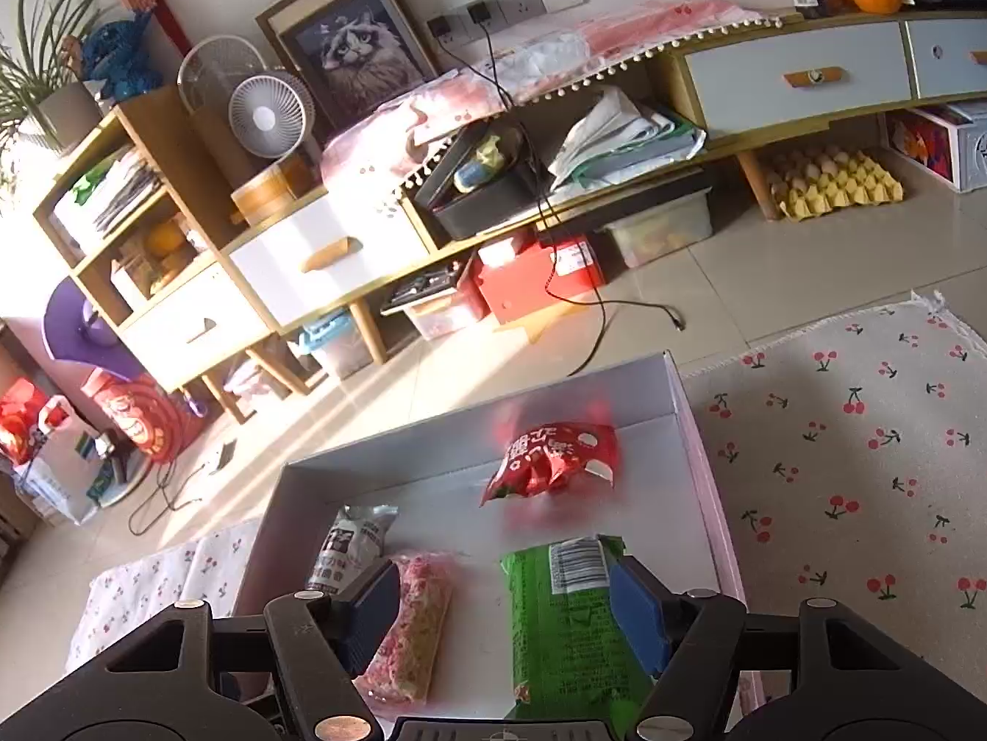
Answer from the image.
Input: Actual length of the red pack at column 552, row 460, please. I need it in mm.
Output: 63 mm.
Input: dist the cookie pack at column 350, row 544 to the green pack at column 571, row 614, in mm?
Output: 149 mm.
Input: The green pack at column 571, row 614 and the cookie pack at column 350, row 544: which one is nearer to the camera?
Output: The green pack.
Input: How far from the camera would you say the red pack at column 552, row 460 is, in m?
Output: 0.271 m.
